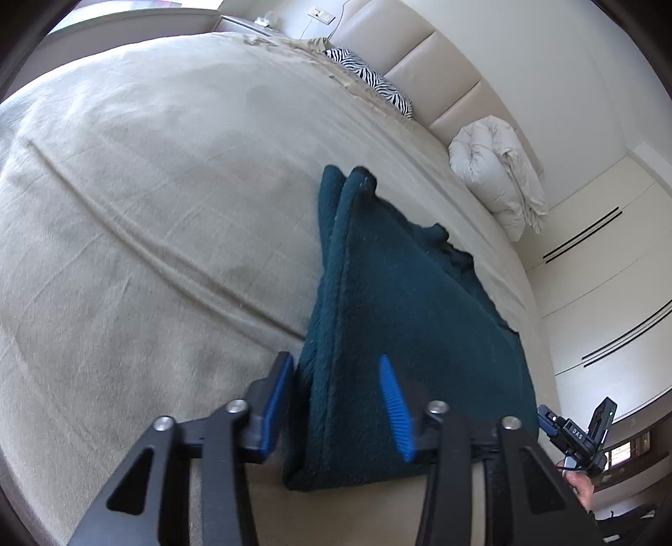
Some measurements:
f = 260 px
Of the spot at column 293, row 249 and the spot at column 513, row 155, nearest the camera position is the spot at column 293, row 249.
From where the picture was taken, the spot at column 366, row 227 is about 20.1 centimeters away.
The estimated depth of the spot at column 455, row 297 from the camera is 26.6 centimeters.
Seen from the camera, the spot at column 353, row 394 lies at a depth of 12.2 centimeters.
The spot at column 455, row 187 is at a depth of 83.7 centimeters.
The camera is separated from the spot at column 228, row 148 by 16.4 centimeters.
The actual distance between the spot at column 293, row 249 and the spot at column 228, row 148 is close to 9.9 centimeters.
